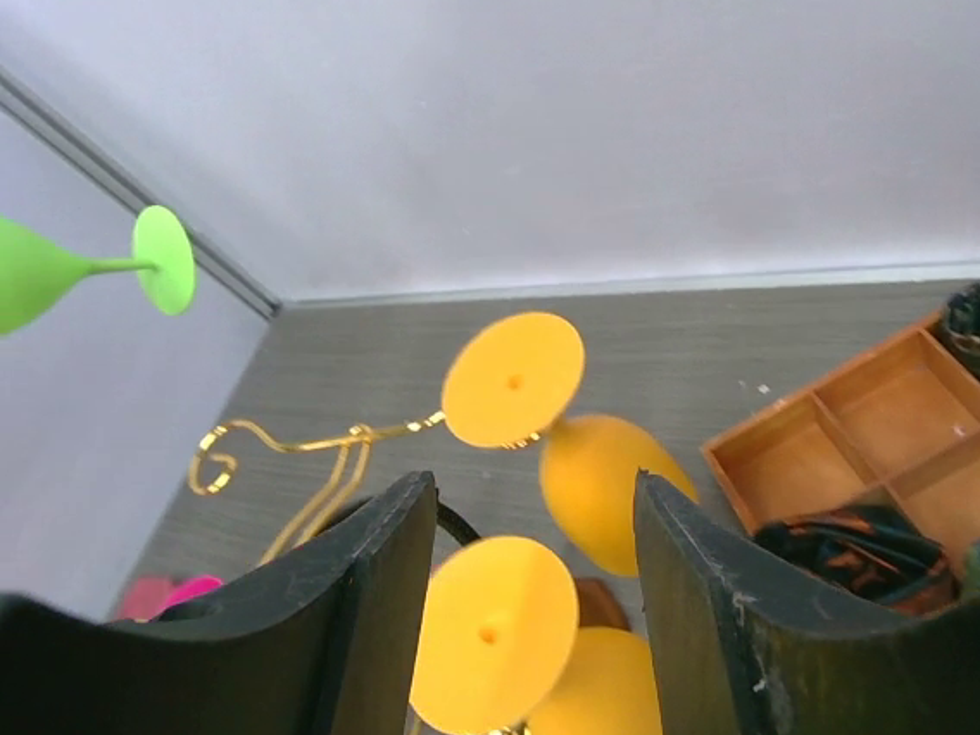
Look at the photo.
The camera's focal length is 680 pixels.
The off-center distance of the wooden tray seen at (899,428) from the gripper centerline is 25.6 centimetres right.
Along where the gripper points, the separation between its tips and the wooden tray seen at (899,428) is 21.3 centimetres.
